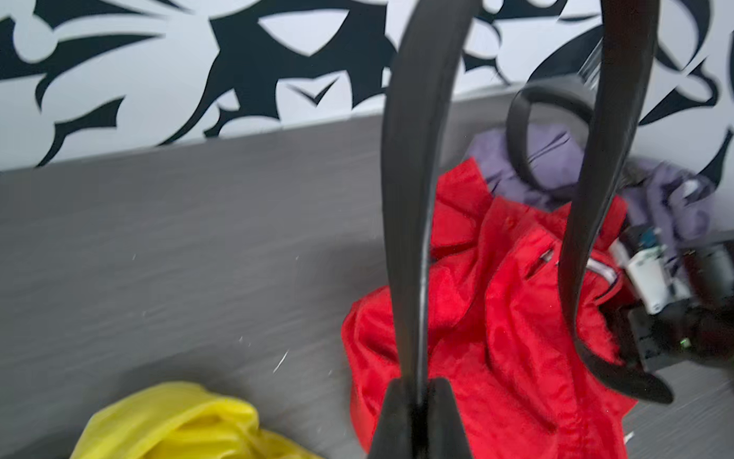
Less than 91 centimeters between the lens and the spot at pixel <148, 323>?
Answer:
Yes.
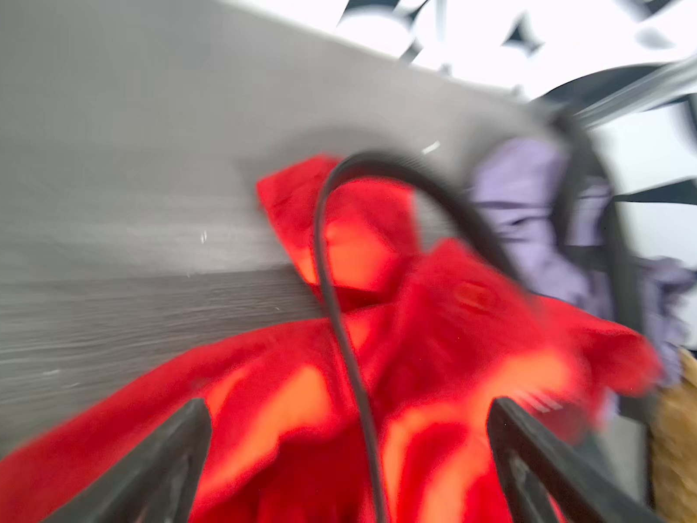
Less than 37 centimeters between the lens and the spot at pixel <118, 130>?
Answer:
Yes.
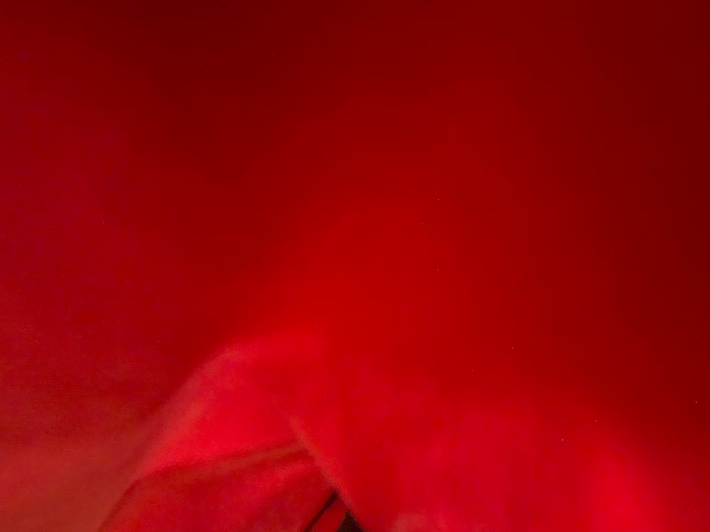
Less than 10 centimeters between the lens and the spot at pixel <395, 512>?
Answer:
Yes.
